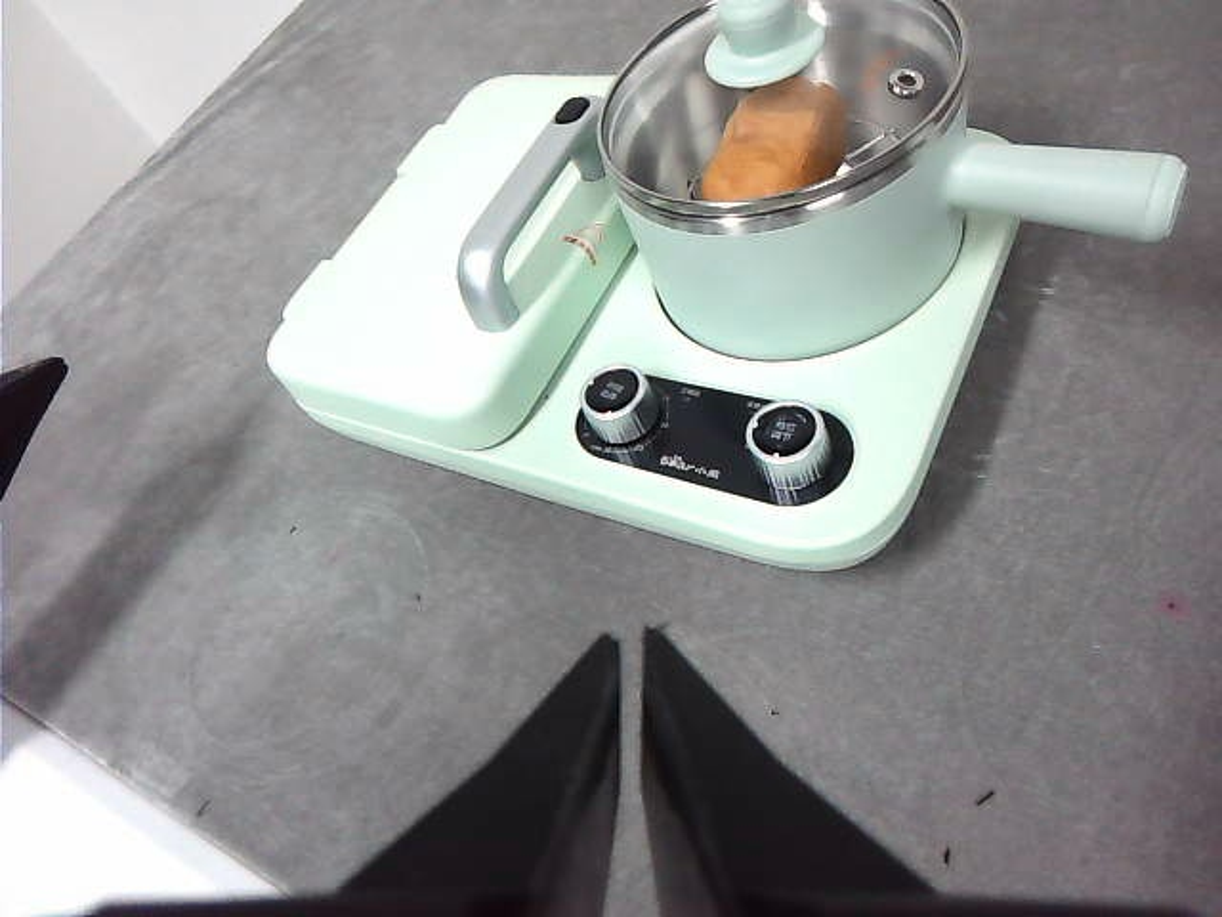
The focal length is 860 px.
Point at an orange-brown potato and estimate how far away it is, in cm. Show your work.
Position in the image: (783, 142)
Endpoints: (710, 161), (846, 116)
Size in pixels = √((846 - 710)² + (161 - 116)²) = 143 px
Physical size ≈ 5.9 cm
Depth = focal length · physical size / size in pixels = 860 · 5.9 / 143 = 35.5 cm
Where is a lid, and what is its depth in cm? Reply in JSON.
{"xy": [892, 56], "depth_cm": 35.7}
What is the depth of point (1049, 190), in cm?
32.7
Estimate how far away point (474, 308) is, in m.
0.419
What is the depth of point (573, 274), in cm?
44.1
